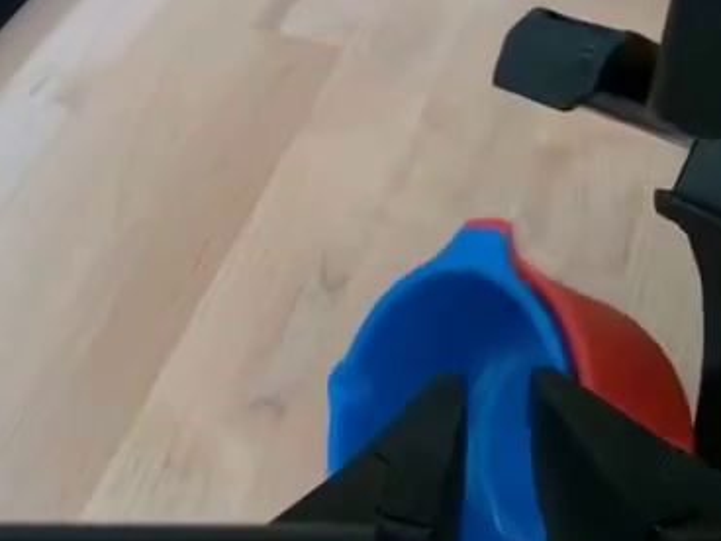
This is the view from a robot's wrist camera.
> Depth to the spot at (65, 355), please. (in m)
~0.229 meters.
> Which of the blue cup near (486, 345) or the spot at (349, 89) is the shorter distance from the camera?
The blue cup near (486, 345).
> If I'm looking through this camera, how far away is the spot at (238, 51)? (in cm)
~29.5 centimeters.
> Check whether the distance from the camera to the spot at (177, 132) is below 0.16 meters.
No.
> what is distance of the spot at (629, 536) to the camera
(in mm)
~60 millimeters.
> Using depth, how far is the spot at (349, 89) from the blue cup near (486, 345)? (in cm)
~16.2 centimeters.
